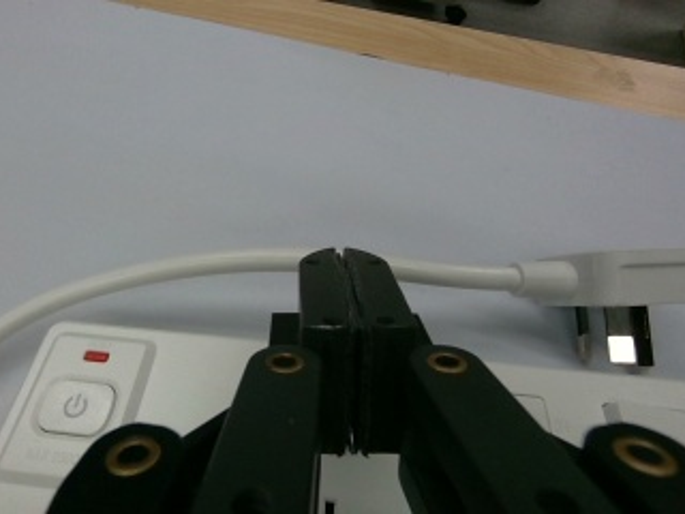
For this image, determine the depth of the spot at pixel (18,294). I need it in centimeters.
Estimated at 15.8 cm.
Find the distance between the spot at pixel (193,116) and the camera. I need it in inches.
Looks like 8.8 in.
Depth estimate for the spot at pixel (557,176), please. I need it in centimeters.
21.4 cm, roughly.
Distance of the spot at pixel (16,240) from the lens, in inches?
It's about 6.8 in away.
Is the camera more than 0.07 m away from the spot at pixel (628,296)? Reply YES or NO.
YES
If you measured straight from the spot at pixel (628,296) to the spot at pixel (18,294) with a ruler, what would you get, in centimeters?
roughly 19.8 cm
